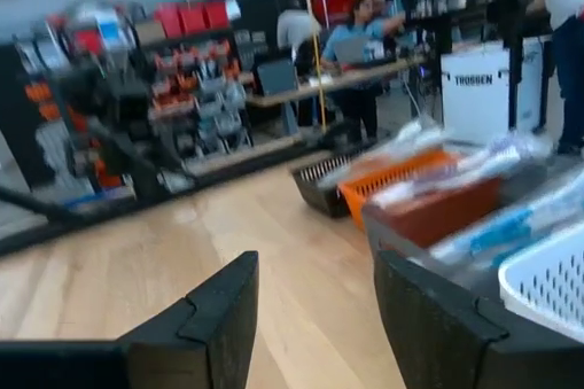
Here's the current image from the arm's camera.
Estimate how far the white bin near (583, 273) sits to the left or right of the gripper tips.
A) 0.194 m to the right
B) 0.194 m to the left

A

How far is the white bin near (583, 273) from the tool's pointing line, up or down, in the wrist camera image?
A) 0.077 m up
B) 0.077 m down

B

